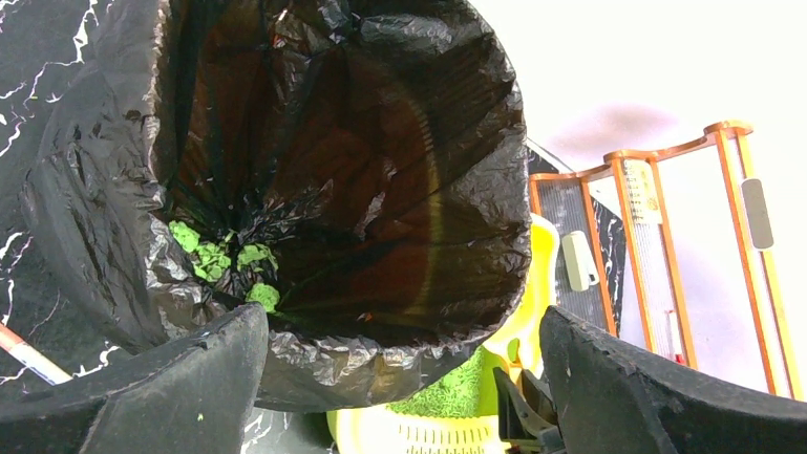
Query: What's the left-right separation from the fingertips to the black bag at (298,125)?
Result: 9.5 cm to the left
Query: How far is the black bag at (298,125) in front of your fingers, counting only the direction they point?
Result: approximately 26.1 cm
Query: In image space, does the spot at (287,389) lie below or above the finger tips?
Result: below
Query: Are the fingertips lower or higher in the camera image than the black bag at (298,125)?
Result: lower
